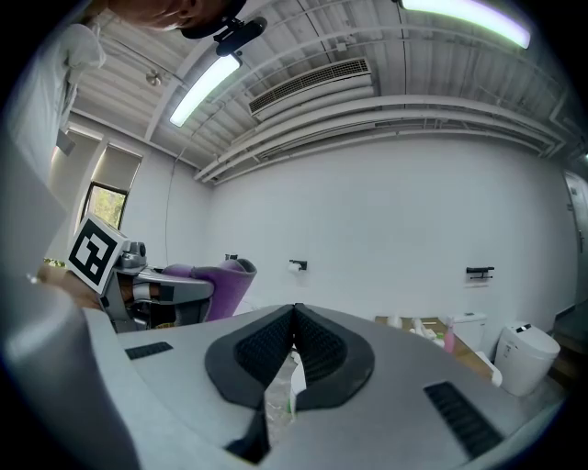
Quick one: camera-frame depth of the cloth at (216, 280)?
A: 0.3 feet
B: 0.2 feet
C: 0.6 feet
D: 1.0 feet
C

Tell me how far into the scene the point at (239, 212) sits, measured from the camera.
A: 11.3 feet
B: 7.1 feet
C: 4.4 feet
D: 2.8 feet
B

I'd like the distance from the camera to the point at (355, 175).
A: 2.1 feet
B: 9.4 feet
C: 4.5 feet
C

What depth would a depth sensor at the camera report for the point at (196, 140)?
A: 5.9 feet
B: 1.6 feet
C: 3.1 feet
A

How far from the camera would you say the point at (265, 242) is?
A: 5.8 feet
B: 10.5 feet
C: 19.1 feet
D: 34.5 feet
A

